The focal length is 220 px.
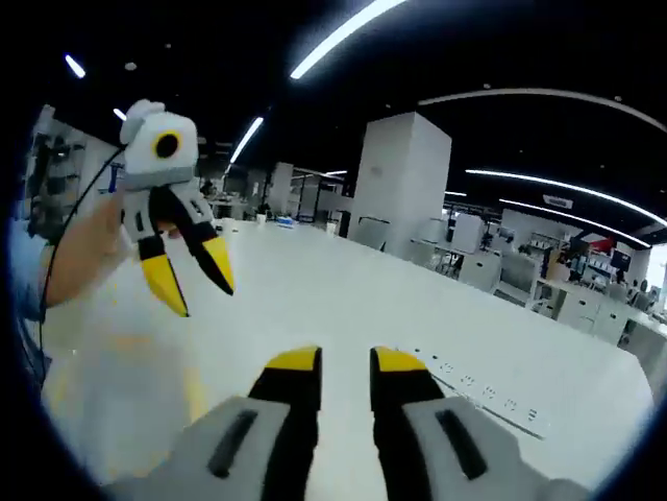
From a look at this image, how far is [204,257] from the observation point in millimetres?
152

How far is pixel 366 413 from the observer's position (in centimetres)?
19.6

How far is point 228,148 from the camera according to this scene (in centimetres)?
531.7

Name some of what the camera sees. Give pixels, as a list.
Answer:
- box [125,397]

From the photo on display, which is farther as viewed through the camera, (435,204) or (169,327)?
(435,204)

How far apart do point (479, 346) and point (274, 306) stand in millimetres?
427

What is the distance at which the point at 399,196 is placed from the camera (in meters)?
2.813

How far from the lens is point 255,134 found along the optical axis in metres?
4.511

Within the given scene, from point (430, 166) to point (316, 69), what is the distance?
218.4 centimetres

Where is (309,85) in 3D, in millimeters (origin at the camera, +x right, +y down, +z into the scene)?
(-553, -2486, 2511)

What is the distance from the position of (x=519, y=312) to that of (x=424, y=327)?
0.437 metres

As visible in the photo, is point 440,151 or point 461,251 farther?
point 440,151

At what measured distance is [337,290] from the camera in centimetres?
56.5

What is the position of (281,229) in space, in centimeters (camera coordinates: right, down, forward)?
(-46.3, -17.2, 152.3)

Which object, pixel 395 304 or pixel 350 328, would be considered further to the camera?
pixel 395 304

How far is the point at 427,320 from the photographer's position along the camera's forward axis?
0.456m

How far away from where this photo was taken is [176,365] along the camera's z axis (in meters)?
0.185

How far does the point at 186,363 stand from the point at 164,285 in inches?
6.55
